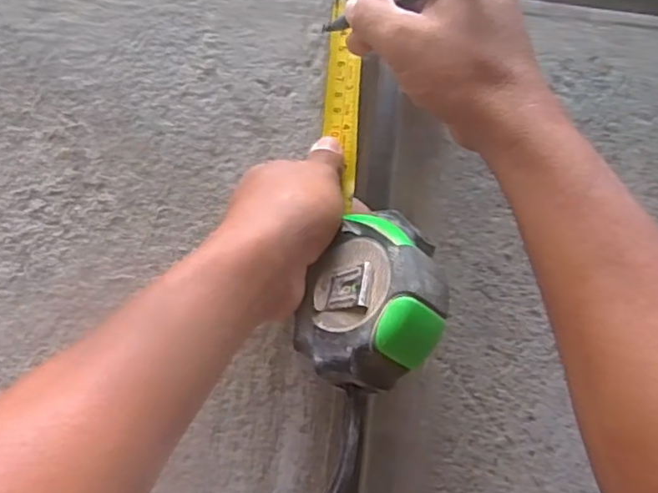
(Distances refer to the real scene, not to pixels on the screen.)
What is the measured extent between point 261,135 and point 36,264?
16.2 centimetres

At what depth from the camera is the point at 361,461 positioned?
1.324 ft

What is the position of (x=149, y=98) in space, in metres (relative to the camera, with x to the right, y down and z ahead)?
(-0.114, -0.094, 0.370)

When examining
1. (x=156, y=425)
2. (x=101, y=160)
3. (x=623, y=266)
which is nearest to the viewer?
(x=156, y=425)

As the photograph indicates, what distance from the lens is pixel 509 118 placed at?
11.00 inches

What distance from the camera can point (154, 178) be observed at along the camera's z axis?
372mm

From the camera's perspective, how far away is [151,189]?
1.222 feet

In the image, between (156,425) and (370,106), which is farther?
(370,106)

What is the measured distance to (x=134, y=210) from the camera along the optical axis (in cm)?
37.2

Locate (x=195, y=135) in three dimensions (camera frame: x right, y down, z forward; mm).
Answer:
(-86, -71, 376)

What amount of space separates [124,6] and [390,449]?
32.9 cm

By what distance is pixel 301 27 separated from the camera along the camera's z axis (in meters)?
0.38

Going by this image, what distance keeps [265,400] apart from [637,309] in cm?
22.7

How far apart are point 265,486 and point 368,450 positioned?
0.07 metres

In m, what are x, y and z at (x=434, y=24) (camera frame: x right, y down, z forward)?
(0.049, -0.106, 0.292)

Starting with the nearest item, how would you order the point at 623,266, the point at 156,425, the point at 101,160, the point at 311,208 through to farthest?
the point at 156,425 < the point at 623,266 < the point at 311,208 < the point at 101,160

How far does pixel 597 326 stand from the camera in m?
0.25

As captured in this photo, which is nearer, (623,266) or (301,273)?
(623,266)

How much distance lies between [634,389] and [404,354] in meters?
0.09

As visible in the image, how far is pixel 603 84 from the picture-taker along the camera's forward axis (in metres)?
0.42

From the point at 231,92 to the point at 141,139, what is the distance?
0.212 ft

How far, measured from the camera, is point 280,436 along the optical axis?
39.2 cm
